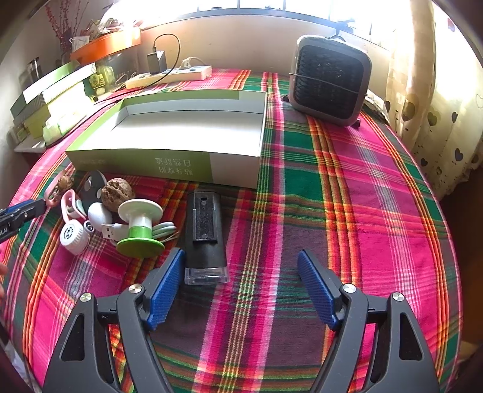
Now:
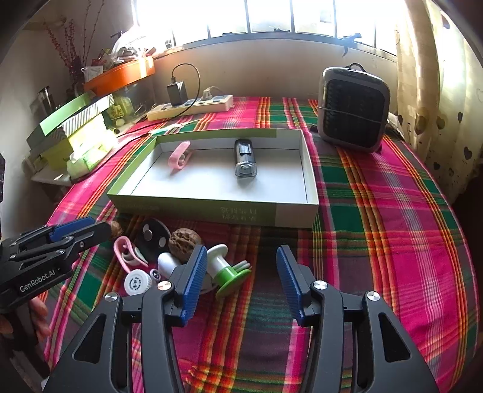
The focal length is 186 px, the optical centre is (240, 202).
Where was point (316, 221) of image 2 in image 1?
[264, 182]
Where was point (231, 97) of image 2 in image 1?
[209, 67]
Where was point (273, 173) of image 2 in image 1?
[228, 133]
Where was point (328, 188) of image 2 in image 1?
[287, 151]
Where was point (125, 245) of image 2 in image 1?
[70, 198]
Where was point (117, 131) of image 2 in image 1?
[95, 99]
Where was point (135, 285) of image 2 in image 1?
[68, 234]
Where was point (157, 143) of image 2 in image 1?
[123, 105]
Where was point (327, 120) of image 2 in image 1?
[298, 87]
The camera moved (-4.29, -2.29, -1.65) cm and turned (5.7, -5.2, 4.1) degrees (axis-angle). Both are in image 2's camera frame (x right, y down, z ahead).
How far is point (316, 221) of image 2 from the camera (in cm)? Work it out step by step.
Same point in image 1: (264, 182)
Lens distortion: too large to triangulate
Depth: about 18.0 cm
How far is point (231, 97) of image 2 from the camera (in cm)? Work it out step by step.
Same point in image 1: (209, 67)
Lens distortion: too large to triangulate
Depth: about 44.1 cm
